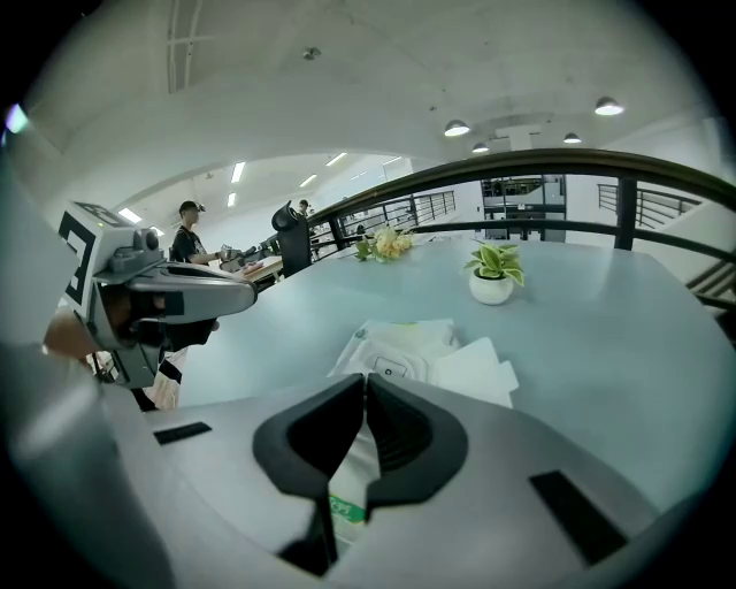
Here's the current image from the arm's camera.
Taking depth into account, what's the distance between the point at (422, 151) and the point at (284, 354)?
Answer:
566.1 cm
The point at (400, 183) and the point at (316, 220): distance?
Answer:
71.7 cm
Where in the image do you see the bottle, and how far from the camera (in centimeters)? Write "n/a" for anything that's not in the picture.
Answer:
n/a
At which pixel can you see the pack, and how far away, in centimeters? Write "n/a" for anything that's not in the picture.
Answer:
(398, 342), 16.0 cm
